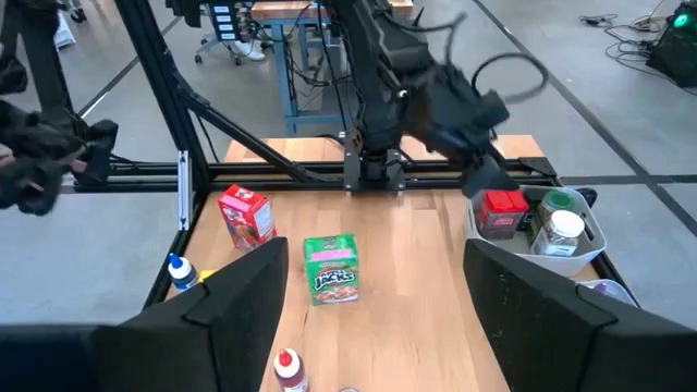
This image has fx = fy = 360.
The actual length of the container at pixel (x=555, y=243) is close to 73 mm.
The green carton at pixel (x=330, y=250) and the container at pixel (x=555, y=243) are 344 mm apart.
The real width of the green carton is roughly 73 mm.
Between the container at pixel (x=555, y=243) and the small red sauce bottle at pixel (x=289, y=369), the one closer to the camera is the small red sauce bottle.
